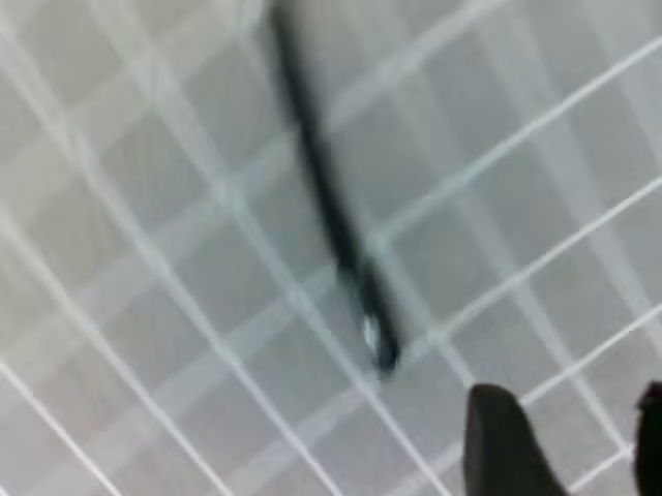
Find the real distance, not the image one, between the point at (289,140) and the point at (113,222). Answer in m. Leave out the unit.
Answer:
0.076
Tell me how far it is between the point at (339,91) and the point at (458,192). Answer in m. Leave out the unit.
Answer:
0.059
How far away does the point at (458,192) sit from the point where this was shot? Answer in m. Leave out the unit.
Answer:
0.242
